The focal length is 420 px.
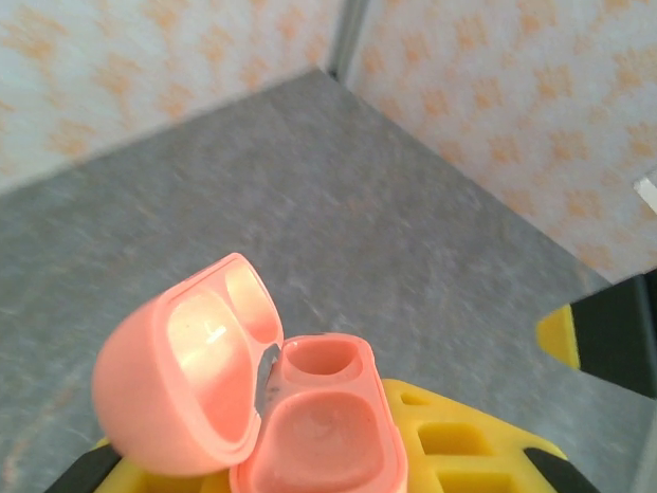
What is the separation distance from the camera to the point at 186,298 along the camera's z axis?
0.07 m

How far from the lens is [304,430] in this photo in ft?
0.21

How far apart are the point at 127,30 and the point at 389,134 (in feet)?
1.32

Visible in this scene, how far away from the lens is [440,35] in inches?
25.34

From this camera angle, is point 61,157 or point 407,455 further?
point 61,157

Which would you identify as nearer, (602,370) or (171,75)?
(602,370)

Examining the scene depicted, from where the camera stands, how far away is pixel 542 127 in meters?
0.61

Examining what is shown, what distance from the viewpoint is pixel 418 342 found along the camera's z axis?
0.47 meters

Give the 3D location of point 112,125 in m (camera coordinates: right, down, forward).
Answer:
(-0.273, -0.153, 0.517)

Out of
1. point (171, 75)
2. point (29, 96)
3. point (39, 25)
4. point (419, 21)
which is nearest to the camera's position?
point (39, 25)

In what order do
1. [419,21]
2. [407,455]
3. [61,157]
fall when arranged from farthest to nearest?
[419,21], [61,157], [407,455]

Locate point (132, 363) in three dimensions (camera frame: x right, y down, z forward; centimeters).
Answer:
(-2.4, 1.4, 5.1)

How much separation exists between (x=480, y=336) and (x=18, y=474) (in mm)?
464

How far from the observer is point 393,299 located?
0.50m

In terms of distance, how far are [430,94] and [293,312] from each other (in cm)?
46.5

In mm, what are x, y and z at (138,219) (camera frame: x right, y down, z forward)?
(-223, -32, 481)

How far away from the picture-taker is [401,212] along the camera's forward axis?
0.59 m

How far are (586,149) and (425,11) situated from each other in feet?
1.03

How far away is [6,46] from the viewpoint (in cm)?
37.7

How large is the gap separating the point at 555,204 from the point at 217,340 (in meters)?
0.70

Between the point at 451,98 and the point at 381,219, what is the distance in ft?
0.89

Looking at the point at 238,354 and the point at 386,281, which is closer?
the point at 238,354

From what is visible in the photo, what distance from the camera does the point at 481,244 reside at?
1.921ft
